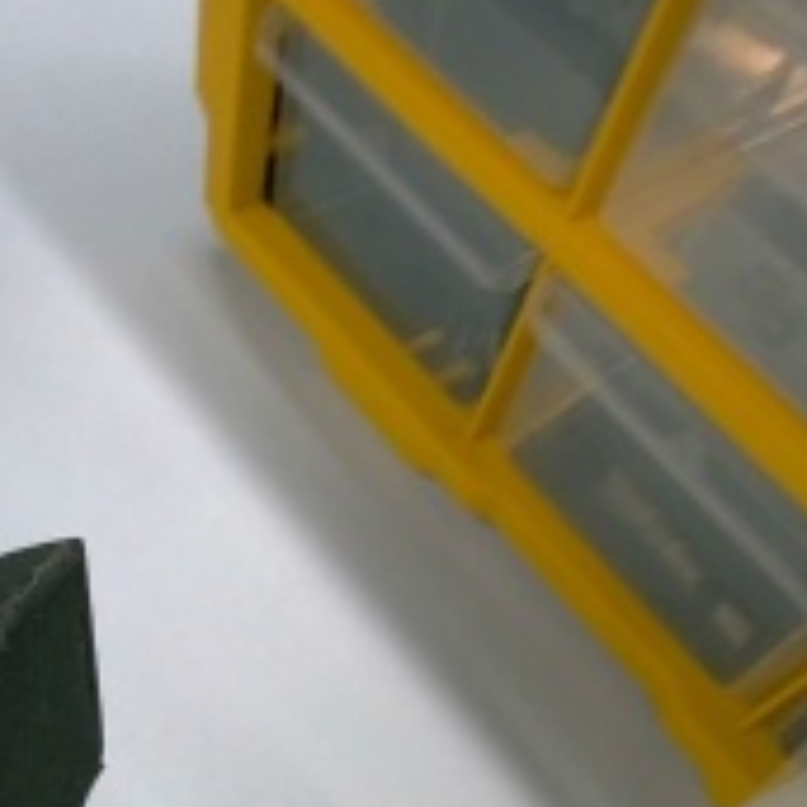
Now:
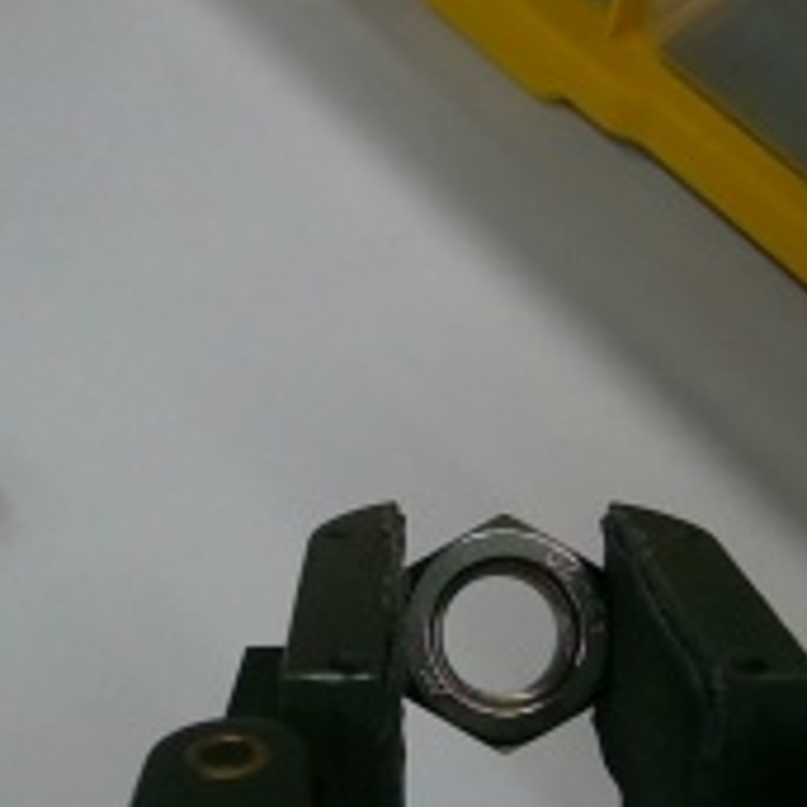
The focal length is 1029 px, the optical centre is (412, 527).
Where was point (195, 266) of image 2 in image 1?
[121, 606]
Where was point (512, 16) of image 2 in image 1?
[396, 412]
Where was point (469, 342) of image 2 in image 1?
[342, 685]
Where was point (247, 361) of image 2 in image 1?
[158, 694]
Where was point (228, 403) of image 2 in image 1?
[140, 732]
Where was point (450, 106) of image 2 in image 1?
[343, 472]
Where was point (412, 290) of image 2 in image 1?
[299, 636]
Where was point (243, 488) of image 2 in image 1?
out of view
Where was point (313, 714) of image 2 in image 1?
on the gripper
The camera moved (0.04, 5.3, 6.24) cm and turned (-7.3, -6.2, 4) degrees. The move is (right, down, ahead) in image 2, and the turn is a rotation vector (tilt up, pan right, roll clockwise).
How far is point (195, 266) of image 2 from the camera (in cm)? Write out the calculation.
Same point in image 1: (121, 606)
Lens distortion: small
Corrected for the turn = (121, 606) rotated by (7.3, 6.2, -4) degrees = (240, 490)
Disparity in y = 490 − 266 = 224 px
Pixels from centre = 490 − 527 = -37 px
Depth = (focal length × move down − pixels from centre × move ahead) ÷ disparity = (1029 × 5.3 − (-37) × 6.24) ÷ 224 = (5453.7 − (-230.88)) ÷ 224 = 5684.58 ÷ 224 = 25.4 cm
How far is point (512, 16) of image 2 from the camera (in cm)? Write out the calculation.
Same point in image 1: (396, 412)
Lens distortion: small
Corrected for the turn = (396, 412) rotated by (7.3, 6.2, -4) degrees = (496, 273)
Disparity in y = 273 − 16 = 257 px
Pixels from centre = 273 − 527 = -254 px
Depth = (focal length × move down − pixels from centre × move ahead) ÷ disparity = (1029 × 5.3 − (-254) × 6.24) ÷ 257 = (5453.7 − (-1584.96)) ÷ 257 = 7038.66 ÷ 257 = 27.4 cm
